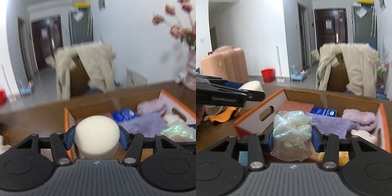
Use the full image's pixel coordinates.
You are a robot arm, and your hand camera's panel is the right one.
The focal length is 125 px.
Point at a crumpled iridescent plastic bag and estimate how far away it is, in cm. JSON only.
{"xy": [291, 133], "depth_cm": 11.7}
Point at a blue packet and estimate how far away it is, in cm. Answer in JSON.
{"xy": [324, 111], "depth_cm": 36.4}
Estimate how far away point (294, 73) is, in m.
3.031
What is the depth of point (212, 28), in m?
3.311
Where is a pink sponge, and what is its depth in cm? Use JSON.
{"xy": [296, 107], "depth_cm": 39.1}
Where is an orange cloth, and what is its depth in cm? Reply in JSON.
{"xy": [221, 115], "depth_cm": 42.9}
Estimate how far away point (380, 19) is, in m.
1.523
